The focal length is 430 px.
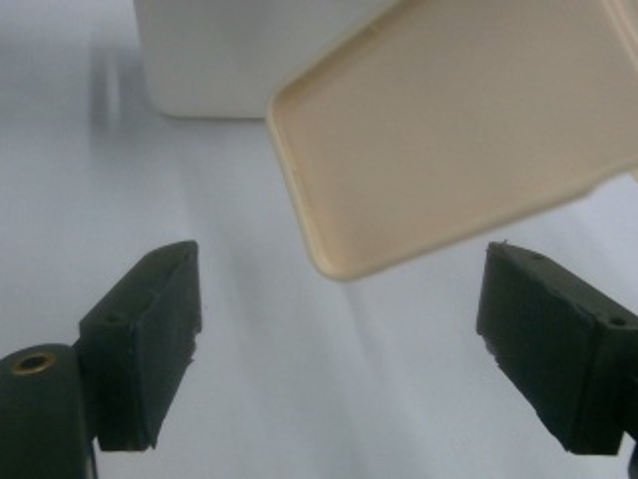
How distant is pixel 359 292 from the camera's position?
234 millimetres

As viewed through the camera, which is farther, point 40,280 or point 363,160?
point 40,280

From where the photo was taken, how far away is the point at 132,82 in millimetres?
287

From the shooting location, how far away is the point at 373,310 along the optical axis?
230 millimetres

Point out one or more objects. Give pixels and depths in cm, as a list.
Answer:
- beige phone case (477, 120): 13.8 cm

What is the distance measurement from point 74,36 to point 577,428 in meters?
0.361

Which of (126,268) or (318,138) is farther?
(126,268)

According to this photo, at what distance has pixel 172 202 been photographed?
23.9 centimetres

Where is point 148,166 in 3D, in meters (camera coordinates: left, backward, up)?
(0.100, -0.249, 0.043)

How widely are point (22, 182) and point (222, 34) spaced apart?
0.438 ft

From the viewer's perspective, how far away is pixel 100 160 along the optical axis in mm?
243

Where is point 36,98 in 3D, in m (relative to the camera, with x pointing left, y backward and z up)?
(0.175, -0.260, 0.087)

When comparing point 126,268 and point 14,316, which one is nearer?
point 14,316

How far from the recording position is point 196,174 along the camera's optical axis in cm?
25.4

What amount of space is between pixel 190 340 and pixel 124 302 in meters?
0.025

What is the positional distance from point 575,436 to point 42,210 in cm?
23.8

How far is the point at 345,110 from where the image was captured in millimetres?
161

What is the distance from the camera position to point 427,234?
0.141 m
